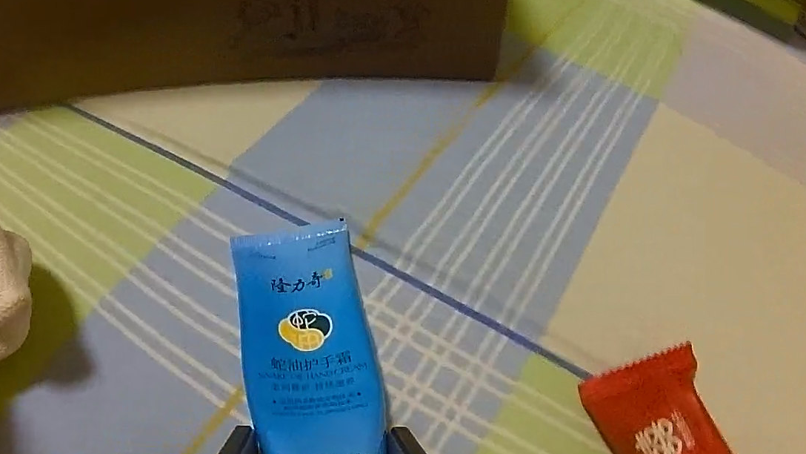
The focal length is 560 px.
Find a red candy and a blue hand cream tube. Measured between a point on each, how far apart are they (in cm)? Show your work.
Red candy: at (647, 409), depth ≈ 15.3 cm
Blue hand cream tube: at (309, 358), depth ≈ 15.1 cm
Gap in the image plane ≈ 10.9 cm
Depth gap = 15.3 − 15.1 = 0.2 cm
Total distance = √(gap in the image plane² + depth gap²) = √(10.9² + 0.2²) = 10.9 cm
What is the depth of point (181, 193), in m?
0.229
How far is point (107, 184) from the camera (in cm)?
23.6
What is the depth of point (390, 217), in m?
0.214
